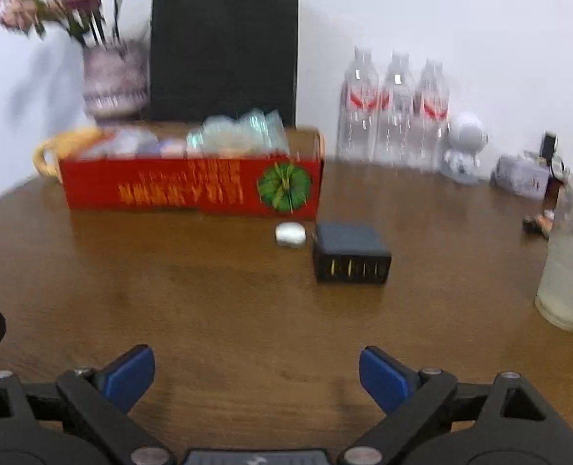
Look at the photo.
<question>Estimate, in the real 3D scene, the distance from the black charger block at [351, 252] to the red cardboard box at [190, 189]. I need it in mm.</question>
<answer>approx 206 mm</answer>
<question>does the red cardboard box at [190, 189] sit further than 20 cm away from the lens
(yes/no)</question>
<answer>Yes.</answer>
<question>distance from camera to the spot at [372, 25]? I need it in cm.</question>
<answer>Around 59.4 cm.</answer>
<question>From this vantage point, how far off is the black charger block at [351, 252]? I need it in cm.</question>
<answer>About 28.2 cm from the camera.</answer>
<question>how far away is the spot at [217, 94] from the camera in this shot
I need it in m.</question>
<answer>The camera is 0.570 m from the spot at [217, 94].</answer>
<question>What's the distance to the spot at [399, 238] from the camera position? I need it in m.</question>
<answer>Approximately 0.381 m.</answer>
